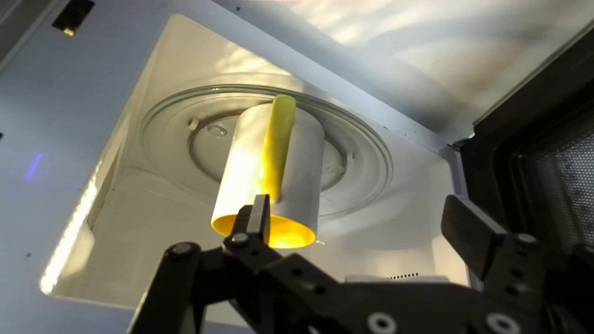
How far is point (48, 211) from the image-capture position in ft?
0.43

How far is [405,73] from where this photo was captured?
0.928ft

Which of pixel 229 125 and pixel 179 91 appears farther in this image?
pixel 229 125

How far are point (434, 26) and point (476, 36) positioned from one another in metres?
0.04

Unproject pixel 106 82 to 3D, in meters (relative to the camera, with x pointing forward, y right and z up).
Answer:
(0.164, -0.096, 0.043)

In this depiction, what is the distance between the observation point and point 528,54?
9.97 inches

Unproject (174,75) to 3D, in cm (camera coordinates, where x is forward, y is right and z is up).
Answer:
(25.3, -9.4, 7.2)

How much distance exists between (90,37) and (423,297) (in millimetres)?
194

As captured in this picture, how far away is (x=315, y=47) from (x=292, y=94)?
5.4 centimetres

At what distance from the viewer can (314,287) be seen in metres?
0.08

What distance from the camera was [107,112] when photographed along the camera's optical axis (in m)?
0.16

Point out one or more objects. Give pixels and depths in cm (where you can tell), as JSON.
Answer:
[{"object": "white cup", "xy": [301, 176], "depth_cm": 23.4}, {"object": "glass turntable", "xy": [366, 139]}]

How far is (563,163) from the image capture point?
0.767 feet

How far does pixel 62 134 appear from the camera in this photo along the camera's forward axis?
0.14m

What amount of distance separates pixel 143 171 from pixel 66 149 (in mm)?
269

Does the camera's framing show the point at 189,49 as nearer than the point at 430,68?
Yes

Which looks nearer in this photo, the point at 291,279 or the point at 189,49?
the point at 291,279

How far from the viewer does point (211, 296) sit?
0.359 feet
